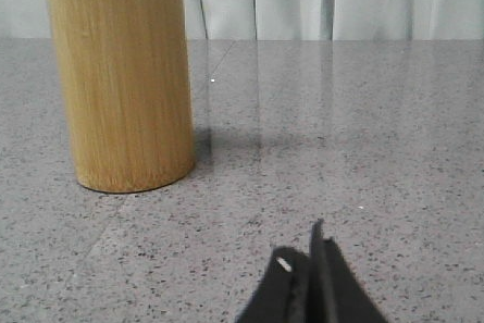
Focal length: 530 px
From the fingertips, how would one move along the gripper's axes to arrive at the bamboo holder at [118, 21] (centimetres)? A rough figure will do. Just the number. Count right and up and forward as positive.
=> -11, 3, 21
